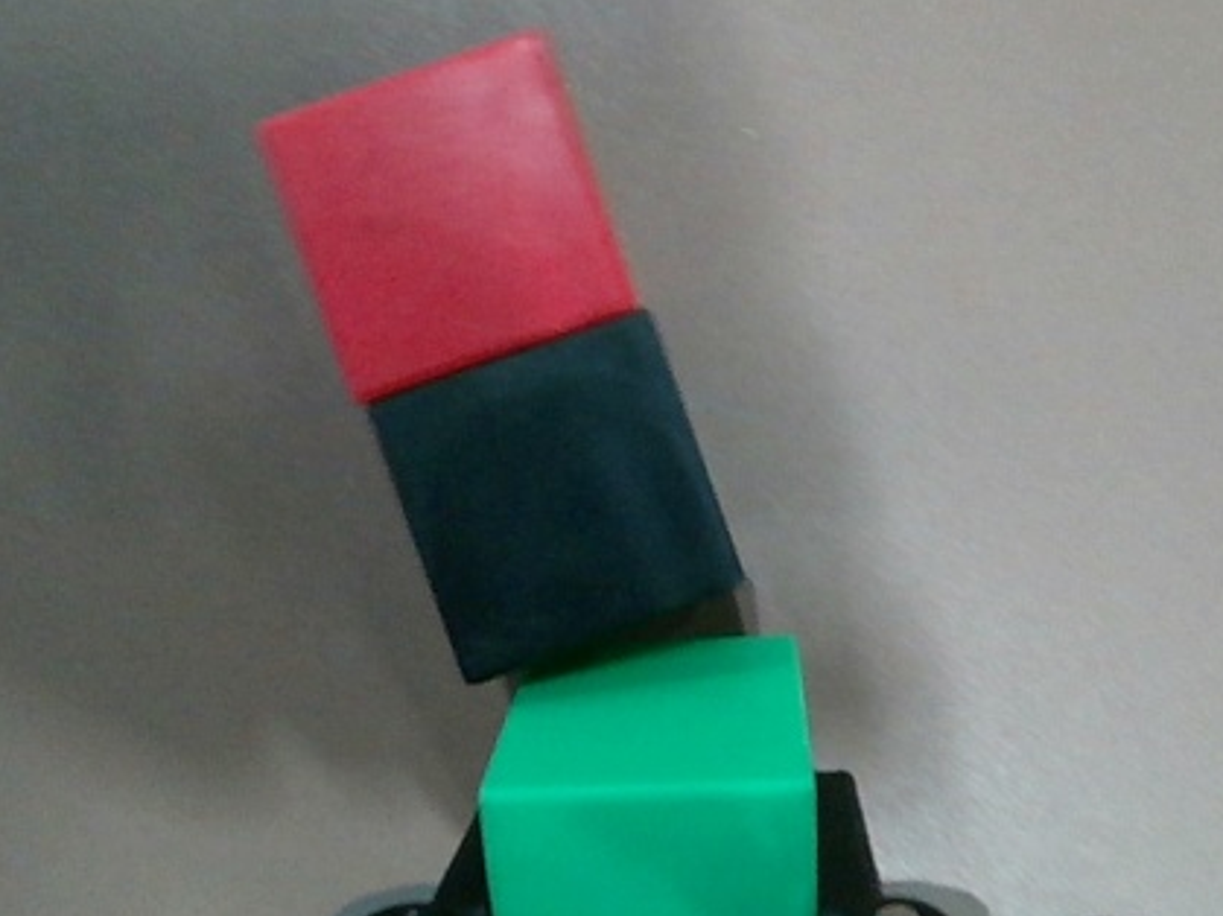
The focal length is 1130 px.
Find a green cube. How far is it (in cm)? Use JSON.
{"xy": [646, 792], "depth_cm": 12.0}
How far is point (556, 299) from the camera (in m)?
0.130
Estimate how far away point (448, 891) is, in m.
0.126
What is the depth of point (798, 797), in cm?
11.9
